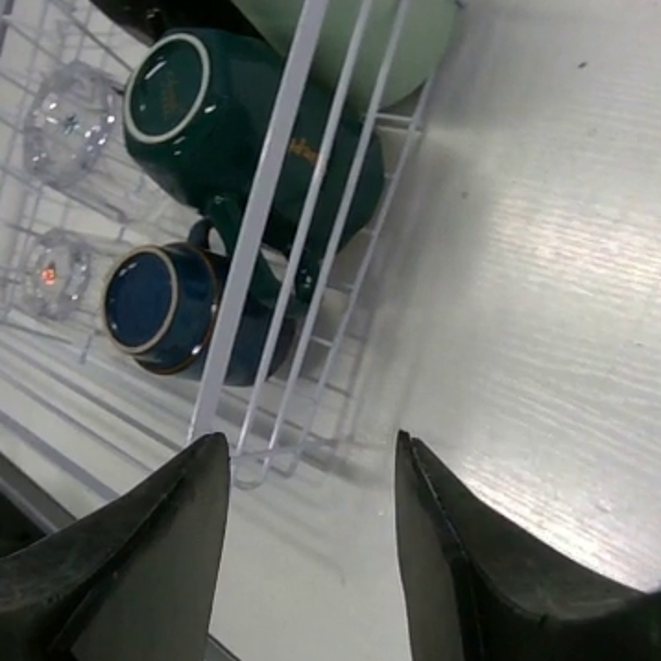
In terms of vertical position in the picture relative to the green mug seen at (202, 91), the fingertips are further down.
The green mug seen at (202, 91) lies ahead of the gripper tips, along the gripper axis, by 18.3cm.
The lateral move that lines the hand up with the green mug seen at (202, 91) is 4.8cm to the left.
